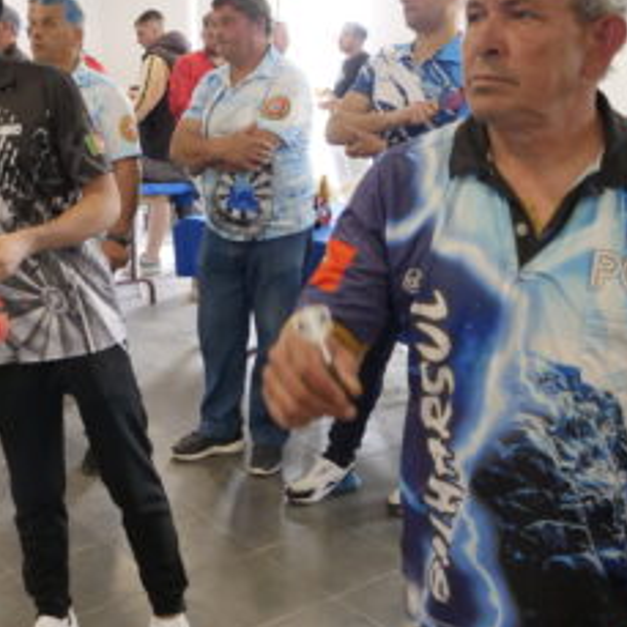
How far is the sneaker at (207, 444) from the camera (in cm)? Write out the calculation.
Edges: (171, 452), (243, 439)
Physical size across the line of sight ≈ 28.0 cm
Size in the image = sqrt((243 - 171)^2 + (452 - 439)^2) = 73 px
Focal length ≈ 970 px
Depth = focal length * physical size / size in the image = 970 * 28.0 / 73 = 372.1 cm
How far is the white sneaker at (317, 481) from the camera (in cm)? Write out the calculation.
Edges: (284, 492), (354, 467)
Physical size across the line of sight ≈ 25.3 cm
Size in the image = sqrt((354 - 284)^2 + (492 - 467)^2) = 74 px
Depth = focal length * physical size / size in the image = 970 * 25.3 / 74 = 331.6 cm
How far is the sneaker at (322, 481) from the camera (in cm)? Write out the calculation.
Edges: (284, 493), (354, 468)
Physical size across the line of sight ≈ 25.4 cm
Size in the image = sqrt((354 - 284)^2 + (493 - 468)^2) = 74 px
Depth = focal length * physical size / size in the image = 970 * 25.4 / 74 = 332.9 cm
